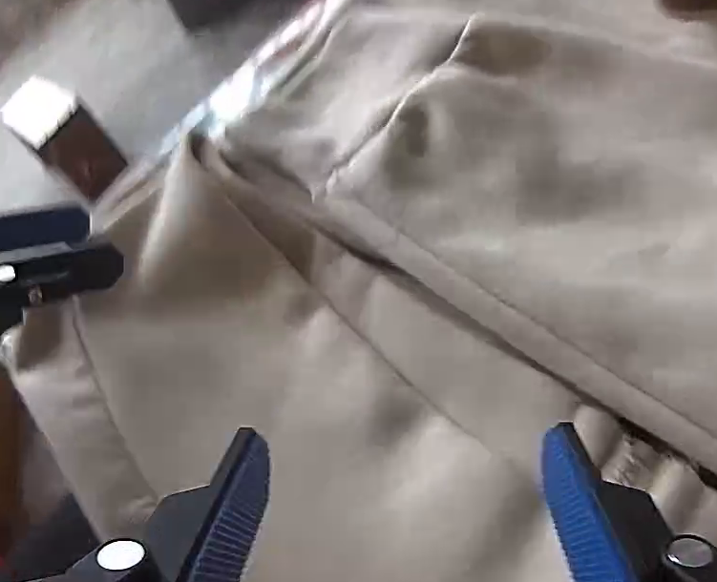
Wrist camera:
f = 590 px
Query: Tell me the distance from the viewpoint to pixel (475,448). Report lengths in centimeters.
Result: 14.1
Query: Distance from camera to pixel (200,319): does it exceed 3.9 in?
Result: Yes
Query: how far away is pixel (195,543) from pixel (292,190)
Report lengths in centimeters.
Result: 15.2
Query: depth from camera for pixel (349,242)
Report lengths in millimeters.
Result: 190
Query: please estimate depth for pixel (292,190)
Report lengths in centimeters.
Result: 21.0
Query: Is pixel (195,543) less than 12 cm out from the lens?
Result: Yes
